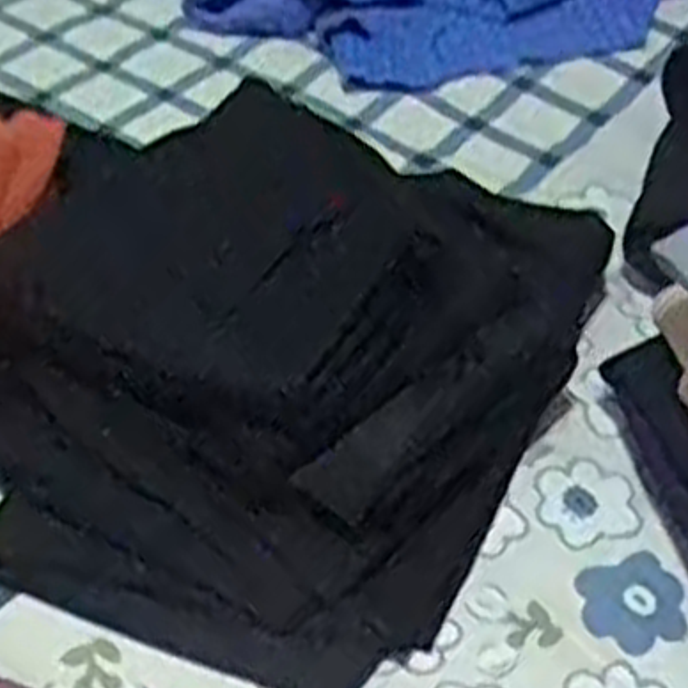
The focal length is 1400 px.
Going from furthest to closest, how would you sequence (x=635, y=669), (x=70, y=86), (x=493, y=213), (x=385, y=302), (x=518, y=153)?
(x=70, y=86) → (x=518, y=153) → (x=493, y=213) → (x=385, y=302) → (x=635, y=669)

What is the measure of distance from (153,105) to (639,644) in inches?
21.17

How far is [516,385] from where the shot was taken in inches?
29.87

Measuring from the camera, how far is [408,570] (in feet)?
2.256

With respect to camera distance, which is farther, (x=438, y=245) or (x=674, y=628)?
(x=438, y=245)

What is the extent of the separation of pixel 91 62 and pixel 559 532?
54.6 centimetres

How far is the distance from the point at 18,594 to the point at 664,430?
0.334 meters

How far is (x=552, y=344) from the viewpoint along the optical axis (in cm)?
78.4

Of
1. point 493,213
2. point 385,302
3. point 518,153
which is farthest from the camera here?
point 518,153

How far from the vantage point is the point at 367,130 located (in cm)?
98.2

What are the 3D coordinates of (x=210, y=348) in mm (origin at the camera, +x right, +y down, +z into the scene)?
(-69, 3, 731)

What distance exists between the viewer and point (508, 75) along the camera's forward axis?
3.345 ft

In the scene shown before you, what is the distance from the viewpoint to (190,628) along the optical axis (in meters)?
0.691

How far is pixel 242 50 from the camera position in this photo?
3.469 feet

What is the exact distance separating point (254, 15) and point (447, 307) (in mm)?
412

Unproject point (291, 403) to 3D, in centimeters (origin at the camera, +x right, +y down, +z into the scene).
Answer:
(-2.6, 3.0, 71.2)

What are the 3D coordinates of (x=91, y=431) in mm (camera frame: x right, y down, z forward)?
(-132, 46, 744)

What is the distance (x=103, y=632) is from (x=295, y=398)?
148 millimetres

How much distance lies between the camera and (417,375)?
73.0cm

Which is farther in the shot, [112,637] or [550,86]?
[550,86]

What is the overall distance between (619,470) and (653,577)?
0.073m

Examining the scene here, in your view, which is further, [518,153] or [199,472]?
[518,153]

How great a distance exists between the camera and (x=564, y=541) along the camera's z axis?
71.7 cm
